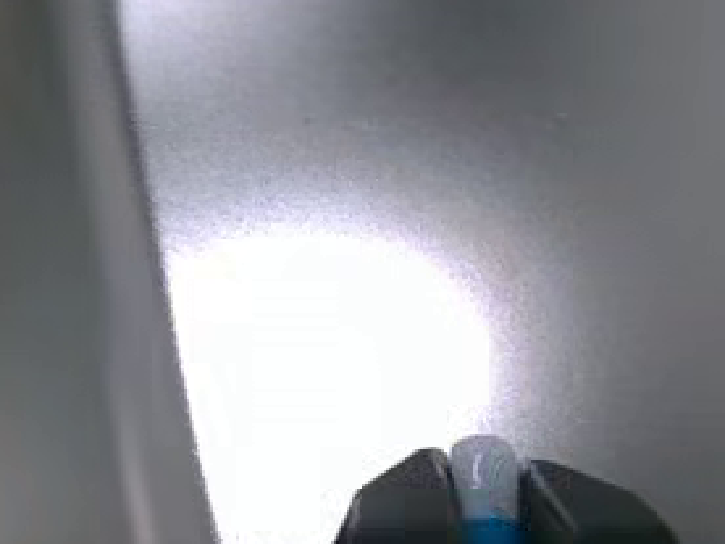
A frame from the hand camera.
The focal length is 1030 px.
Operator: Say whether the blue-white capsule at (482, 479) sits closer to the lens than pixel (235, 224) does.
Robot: Yes
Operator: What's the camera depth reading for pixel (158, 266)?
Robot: 11.9 cm
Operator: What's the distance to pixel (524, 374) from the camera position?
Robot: 11.3 cm
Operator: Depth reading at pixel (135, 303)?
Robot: 11.7 cm
